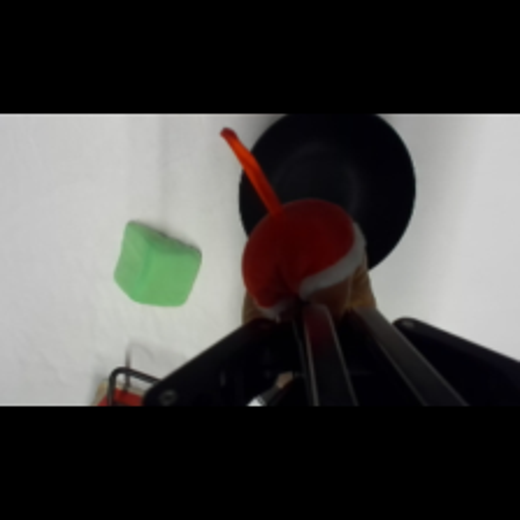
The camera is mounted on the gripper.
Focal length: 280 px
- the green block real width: 0.09 m
